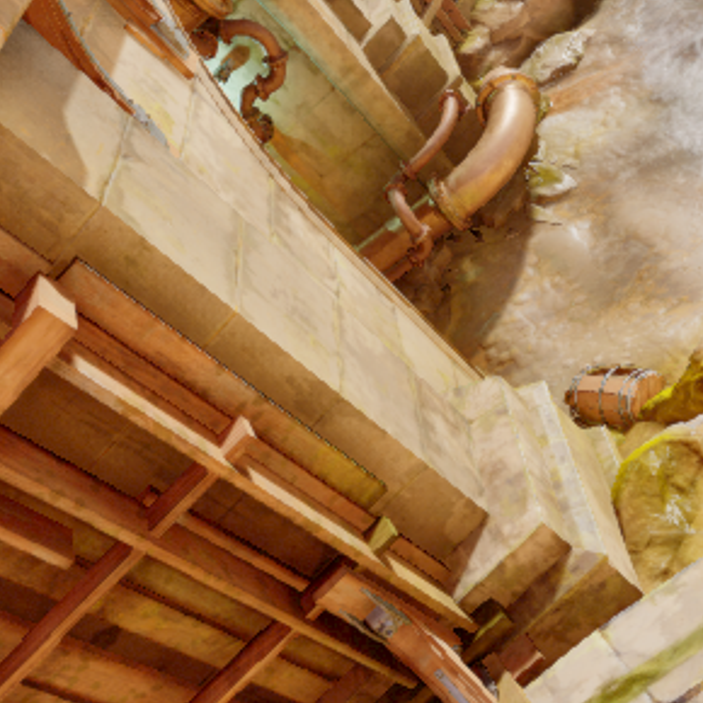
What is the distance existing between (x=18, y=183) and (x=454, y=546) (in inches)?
103

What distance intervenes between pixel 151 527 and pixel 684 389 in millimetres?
4162

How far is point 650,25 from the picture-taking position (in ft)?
34.2

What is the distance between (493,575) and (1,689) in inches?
87.4

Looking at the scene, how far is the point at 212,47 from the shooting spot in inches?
285

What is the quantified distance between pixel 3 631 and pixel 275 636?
1139 millimetres

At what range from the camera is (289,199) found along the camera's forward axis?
4.60 meters

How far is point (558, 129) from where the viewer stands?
32.6 ft

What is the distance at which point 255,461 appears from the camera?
10.2 feet

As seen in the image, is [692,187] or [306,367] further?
[692,187]

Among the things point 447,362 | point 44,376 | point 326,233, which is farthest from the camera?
point 447,362

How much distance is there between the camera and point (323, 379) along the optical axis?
3214 mm

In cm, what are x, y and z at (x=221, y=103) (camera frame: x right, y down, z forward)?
(-74, -140, 451)

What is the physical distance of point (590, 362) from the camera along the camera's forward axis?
738cm

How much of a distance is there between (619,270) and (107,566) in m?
6.45

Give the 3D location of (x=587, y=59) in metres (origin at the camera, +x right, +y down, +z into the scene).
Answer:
(3.12, -3.83, 10.62)

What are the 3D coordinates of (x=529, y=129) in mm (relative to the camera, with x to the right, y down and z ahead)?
(1948, -2402, 8727)

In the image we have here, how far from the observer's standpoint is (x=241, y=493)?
332 centimetres

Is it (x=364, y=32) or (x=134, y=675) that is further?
(x=364, y=32)

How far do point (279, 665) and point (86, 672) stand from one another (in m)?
0.92

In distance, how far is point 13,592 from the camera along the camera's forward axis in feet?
10.4

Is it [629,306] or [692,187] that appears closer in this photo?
[629,306]

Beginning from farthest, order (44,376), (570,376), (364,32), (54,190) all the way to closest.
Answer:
(364,32) > (570,376) > (44,376) > (54,190)
